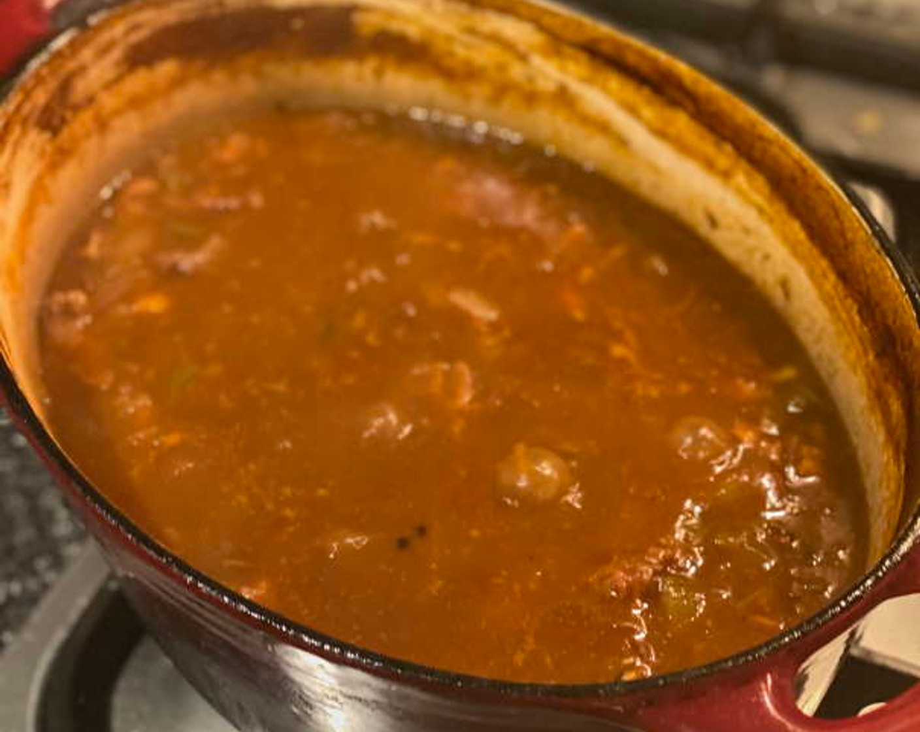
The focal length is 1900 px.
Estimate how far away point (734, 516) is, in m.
0.541
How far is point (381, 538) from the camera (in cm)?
52.8
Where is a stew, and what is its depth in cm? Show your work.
Location: (448, 400)
Endpoints: (56, 267), (862, 543)
Span in pixels = √((862 − 56)² + (543 − 267)²) = 852 px
Real span ≈ 25.5 cm
Depth = focal length × real span ÷ span in pixels = 1900 × 25.5 ÷ 852 = 56.9 cm
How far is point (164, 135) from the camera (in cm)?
65.3
